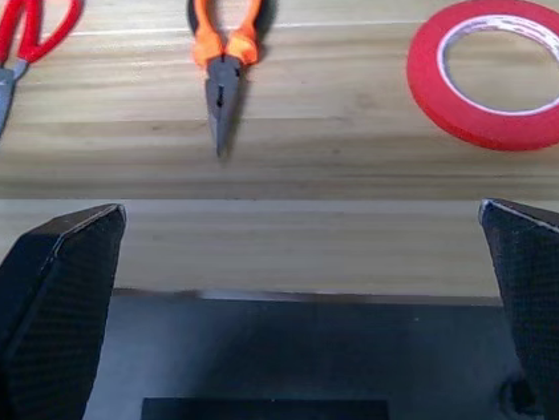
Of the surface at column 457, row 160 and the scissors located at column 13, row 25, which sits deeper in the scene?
Out of the surface at column 457, row 160 and the scissors located at column 13, row 25, the one further from the camera is the scissors located at column 13, row 25.
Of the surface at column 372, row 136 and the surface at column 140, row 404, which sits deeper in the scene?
Out of the surface at column 372, row 136 and the surface at column 140, row 404, the one further from the camera is the surface at column 140, row 404.
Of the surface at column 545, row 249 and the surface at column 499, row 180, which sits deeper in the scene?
Out of the surface at column 545, row 249 and the surface at column 499, row 180, the one further from the camera is the surface at column 499, row 180.
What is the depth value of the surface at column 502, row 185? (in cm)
By my estimate, the surface at column 502, row 185 is 29.6 centimetres from the camera.
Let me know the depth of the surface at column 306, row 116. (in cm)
In this image, the depth of the surface at column 306, row 116 is roughly 32.4 centimetres.
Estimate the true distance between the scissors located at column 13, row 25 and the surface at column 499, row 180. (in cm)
Measured point to point, the scissors located at column 13, row 25 and the surface at column 499, row 180 are 35.1 centimetres apart.
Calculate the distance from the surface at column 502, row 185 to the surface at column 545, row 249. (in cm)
The 3D distance between the surface at column 502, row 185 and the surface at column 545, row 249 comes to 22.9 centimetres.
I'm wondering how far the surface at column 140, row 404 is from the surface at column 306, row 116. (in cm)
Between the surface at column 306, row 116 and the surface at column 140, row 404, the distance is 75.7 centimetres.
